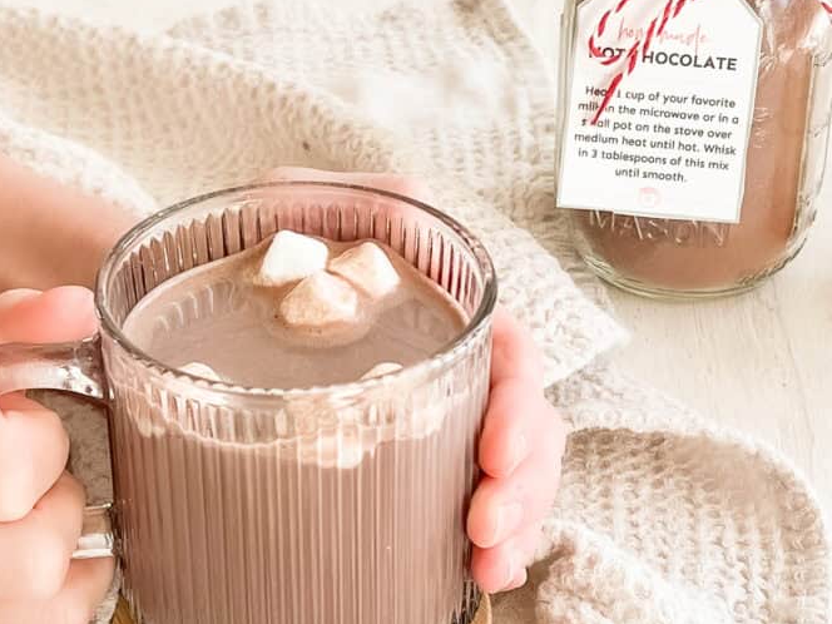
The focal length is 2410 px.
Which is closer: the white gift tag, the mini marshmallow at pixel (320, 302)?
A. the white gift tag
B. the mini marshmallow
-> B. the mini marshmallow
Calculate the distance from the mini marshmallow at pixel (320, 302) to the ribbed glass mug at pixel (282, 471).
A. 0.031 m
B. 0.044 m
-> B. 0.044 m
Compute the norm of the vector from the white gift tag at pixel (663, 107) to the point at (29, 508).
A. 0.153 m
B. 0.092 m
C. 0.254 m
-> C. 0.254 m
Check: the ribbed glass mug at pixel (282, 471) nearer than 0.7 m to camera?
A. Yes
B. No
-> A. Yes
Can you estimate how far the point at (649, 237) is from the point at (737, 337)?
A. 0.026 m
B. 0.041 m
-> B. 0.041 m
Estimate the camera's range to the point at (737, 337).
A. 0.731 m
B. 3.289 m
C. 1.550 m
-> A. 0.731 m
